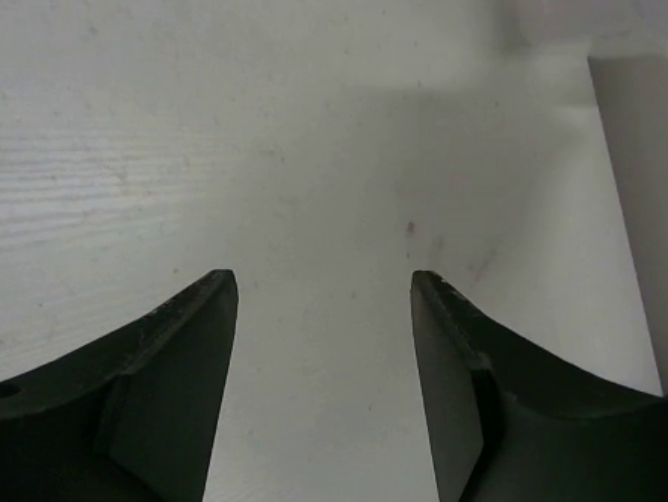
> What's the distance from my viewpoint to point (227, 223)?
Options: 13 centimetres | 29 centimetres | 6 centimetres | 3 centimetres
29 centimetres
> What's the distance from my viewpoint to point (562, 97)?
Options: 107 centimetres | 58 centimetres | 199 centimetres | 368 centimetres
58 centimetres
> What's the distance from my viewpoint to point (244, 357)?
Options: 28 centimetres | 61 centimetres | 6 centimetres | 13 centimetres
28 centimetres
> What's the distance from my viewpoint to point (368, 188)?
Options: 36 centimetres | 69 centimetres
36 centimetres
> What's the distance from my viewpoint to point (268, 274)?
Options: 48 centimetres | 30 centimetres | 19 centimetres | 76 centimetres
30 centimetres
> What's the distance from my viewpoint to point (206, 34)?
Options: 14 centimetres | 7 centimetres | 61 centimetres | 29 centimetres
29 centimetres
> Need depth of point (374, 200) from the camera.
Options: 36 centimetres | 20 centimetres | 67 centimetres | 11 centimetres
36 centimetres
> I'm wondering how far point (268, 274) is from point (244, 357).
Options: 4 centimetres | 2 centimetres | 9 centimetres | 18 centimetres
4 centimetres
